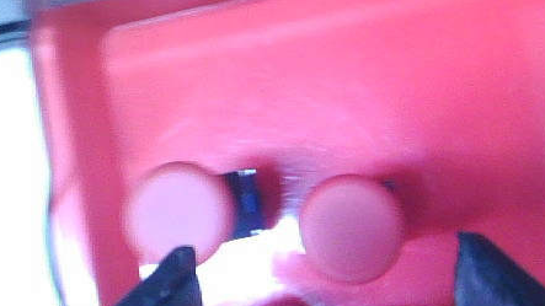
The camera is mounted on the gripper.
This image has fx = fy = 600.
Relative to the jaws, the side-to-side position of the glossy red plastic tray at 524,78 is 9.1 cm to the right.
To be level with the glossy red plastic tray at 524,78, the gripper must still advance 17.8 cm.
